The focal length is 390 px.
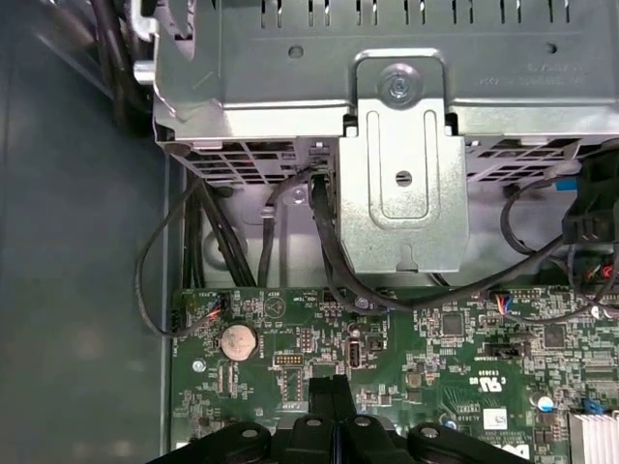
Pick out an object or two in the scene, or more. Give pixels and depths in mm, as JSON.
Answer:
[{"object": "green board", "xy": [434, 338], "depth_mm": 220}, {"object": "silvery bracket", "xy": [403, 194], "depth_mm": 145}, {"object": "metal cage", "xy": [242, 77], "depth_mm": 150}]

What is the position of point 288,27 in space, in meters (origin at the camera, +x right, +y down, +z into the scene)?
(-0.007, -0.083, 0.151)

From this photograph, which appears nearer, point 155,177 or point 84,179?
point 84,179

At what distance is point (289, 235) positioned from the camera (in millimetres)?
242

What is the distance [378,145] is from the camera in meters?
0.147

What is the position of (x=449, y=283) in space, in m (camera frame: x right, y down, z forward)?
(0.087, 0.029, 0.234)

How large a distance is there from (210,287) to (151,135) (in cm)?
9.7

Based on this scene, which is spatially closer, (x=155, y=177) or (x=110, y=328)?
(x=110, y=328)

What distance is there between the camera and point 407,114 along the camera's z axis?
147 mm

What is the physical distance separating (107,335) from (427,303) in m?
0.159

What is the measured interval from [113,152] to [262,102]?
0.072 metres

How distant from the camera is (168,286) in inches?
8.75

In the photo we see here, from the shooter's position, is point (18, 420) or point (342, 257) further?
point (342, 257)

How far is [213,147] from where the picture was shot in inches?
6.17

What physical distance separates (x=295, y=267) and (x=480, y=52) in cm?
14.9

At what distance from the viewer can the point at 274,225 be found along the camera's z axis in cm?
24.3

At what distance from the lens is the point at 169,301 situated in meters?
0.222

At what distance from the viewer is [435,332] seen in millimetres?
220
